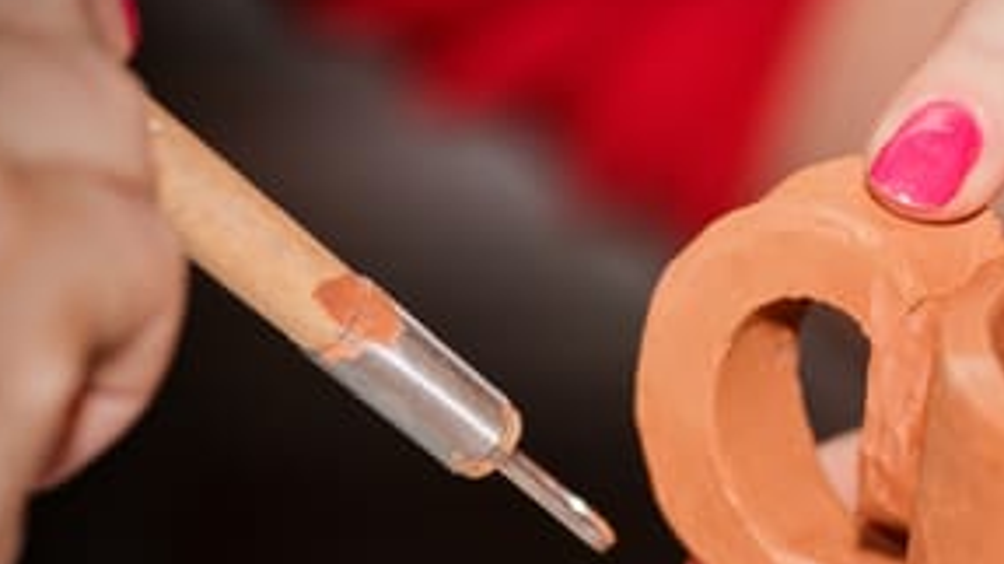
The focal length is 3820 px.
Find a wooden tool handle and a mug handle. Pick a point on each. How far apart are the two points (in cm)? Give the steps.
Wooden tool handle: at (246, 236), depth ≈ 37.6 cm
Mug handle: at (760, 404), depth ≈ 41.2 cm
Offset across the image ≈ 5.3 cm
Depth offset = 41.2 − 37.6 = 3.6 cm
Distance = √(offset across the image² + depth offset²) = √(5.3² + 3.6²) = 6.4 cm
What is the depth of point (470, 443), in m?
0.402
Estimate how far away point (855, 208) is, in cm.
39.6
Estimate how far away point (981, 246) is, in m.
0.401
